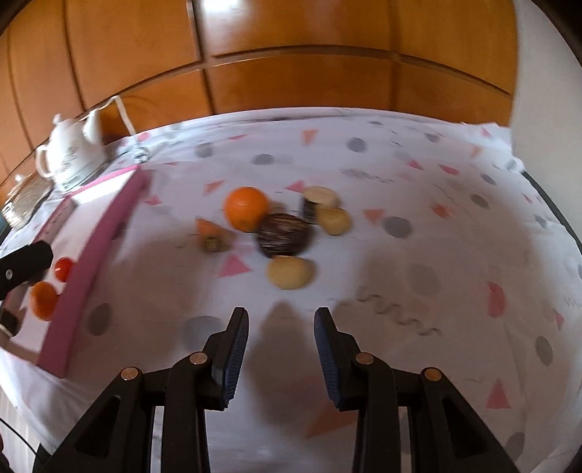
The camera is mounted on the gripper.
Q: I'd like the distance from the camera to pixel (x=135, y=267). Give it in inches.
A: 7.2
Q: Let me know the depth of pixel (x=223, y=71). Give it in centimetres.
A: 38.4
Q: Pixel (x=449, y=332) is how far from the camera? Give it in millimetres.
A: 125
